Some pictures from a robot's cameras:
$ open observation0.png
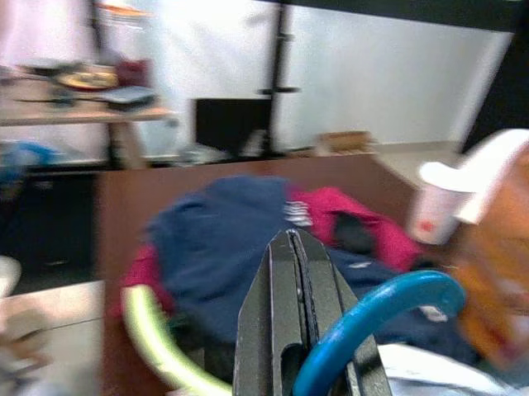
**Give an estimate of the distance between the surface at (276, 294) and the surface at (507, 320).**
34.2 centimeters.

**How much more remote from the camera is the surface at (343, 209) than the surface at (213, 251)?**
11.1 centimeters.

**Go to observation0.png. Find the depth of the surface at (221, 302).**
31.7 centimeters.

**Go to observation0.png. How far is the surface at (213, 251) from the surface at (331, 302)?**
30.6 centimeters.

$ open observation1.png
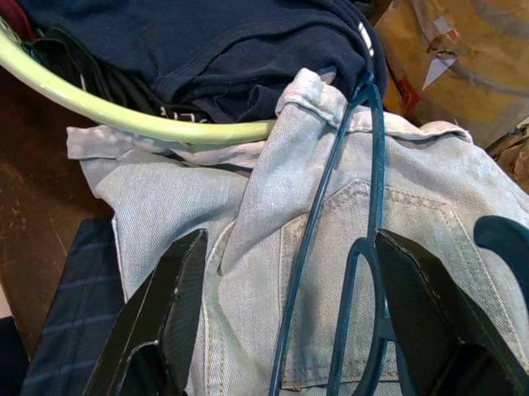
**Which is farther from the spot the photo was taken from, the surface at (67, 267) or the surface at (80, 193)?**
The surface at (80, 193).

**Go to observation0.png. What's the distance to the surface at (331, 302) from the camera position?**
7.3 centimeters.

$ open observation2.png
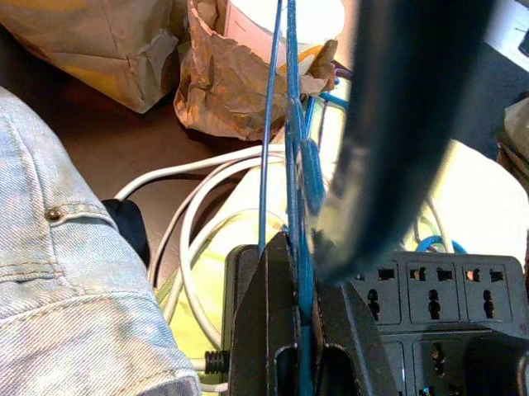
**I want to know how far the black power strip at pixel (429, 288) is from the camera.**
17.3 centimeters.

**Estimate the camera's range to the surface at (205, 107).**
27.1 centimeters.

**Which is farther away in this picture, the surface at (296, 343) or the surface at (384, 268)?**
The surface at (384, 268).

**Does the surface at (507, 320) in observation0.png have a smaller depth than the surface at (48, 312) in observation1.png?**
No.

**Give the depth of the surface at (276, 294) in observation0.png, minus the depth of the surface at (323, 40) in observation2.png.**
-16.9 centimeters.

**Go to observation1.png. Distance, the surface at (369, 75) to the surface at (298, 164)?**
10.0 centimeters.

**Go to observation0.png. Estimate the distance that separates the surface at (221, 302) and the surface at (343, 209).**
23.7 centimeters.

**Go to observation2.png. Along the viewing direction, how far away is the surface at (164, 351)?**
12.7 centimeters.

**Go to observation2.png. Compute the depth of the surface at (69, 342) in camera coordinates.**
11.4 centimeters.

